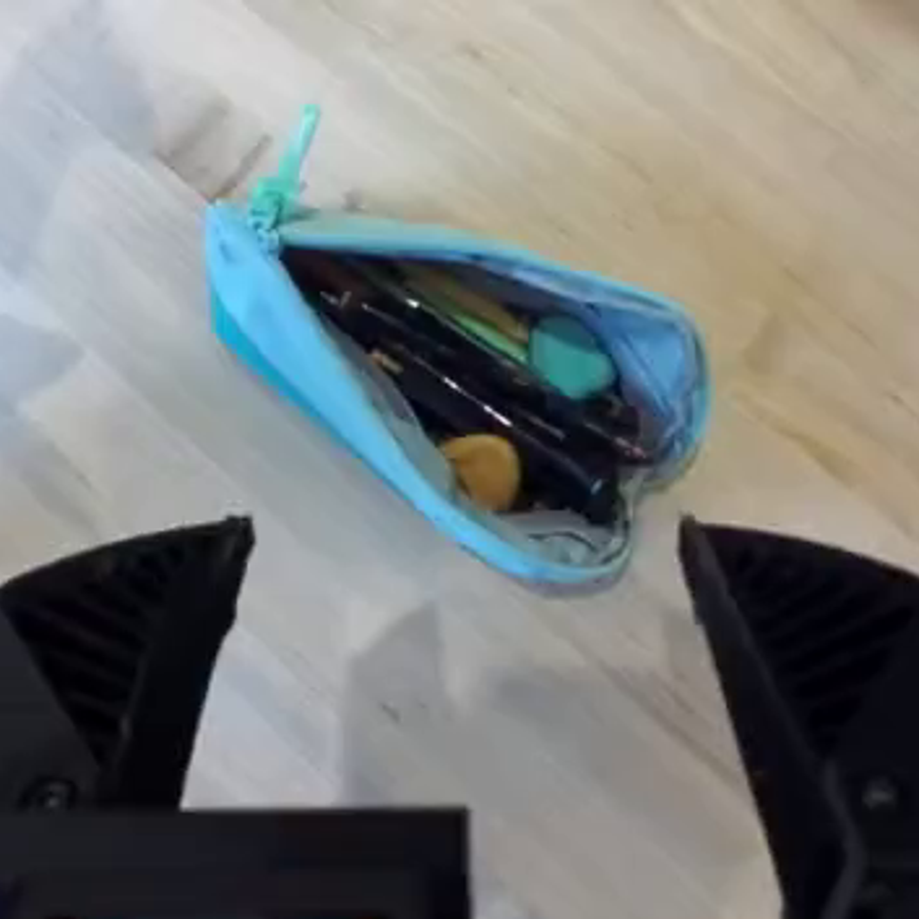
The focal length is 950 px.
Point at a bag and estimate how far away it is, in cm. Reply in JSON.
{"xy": [446, 391], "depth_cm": 41.4}
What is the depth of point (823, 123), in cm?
46.6
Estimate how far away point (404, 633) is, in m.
0.43
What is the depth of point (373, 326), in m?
0.41
